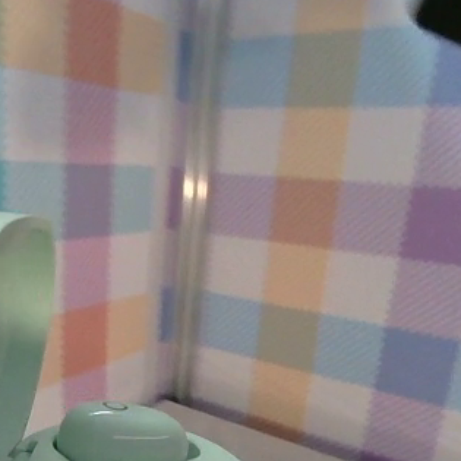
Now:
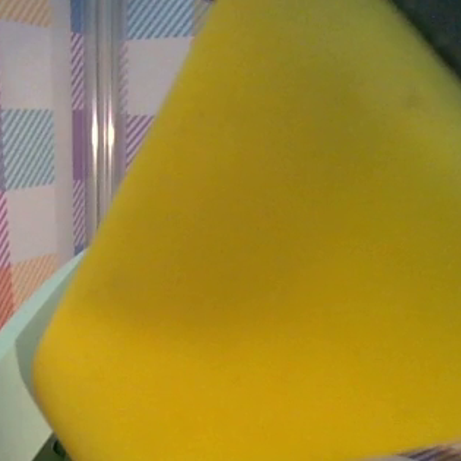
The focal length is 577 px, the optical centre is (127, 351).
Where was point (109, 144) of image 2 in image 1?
[202, 197]
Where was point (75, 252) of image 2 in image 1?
[162, 294]
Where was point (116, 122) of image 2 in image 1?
[210, 179]
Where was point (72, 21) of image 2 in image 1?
[177, 91]
